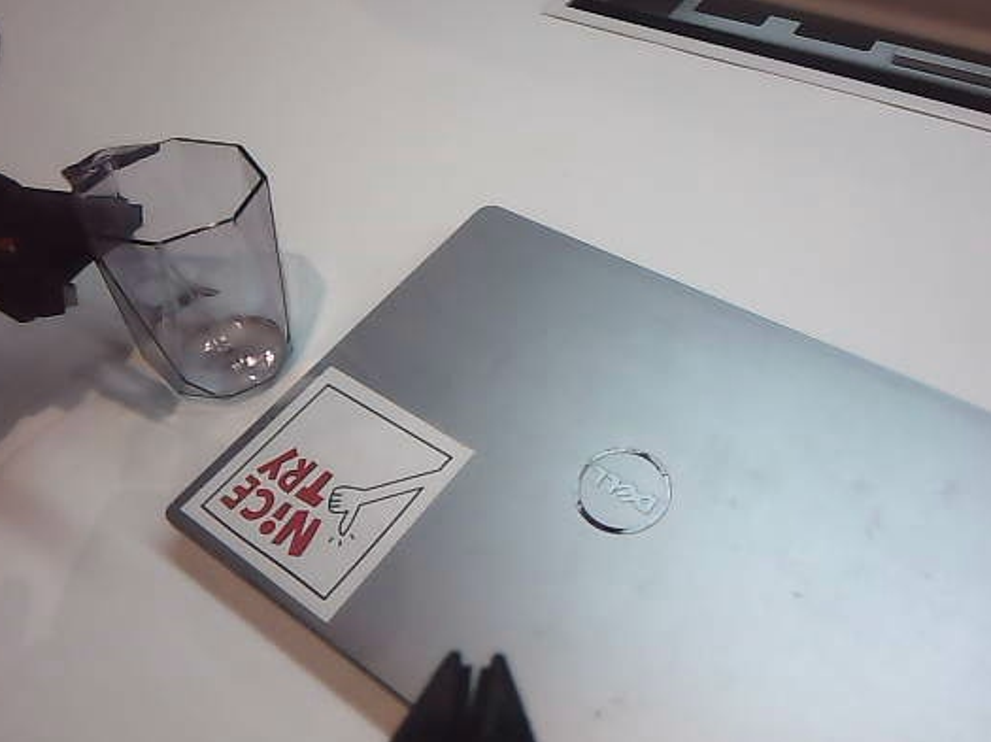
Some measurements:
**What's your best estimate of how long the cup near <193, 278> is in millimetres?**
Looks like 123 millimetres.

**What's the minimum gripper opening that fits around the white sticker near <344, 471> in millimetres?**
Somewhere near 89 millimetres.

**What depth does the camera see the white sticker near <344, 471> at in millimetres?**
374 millimetres or so.

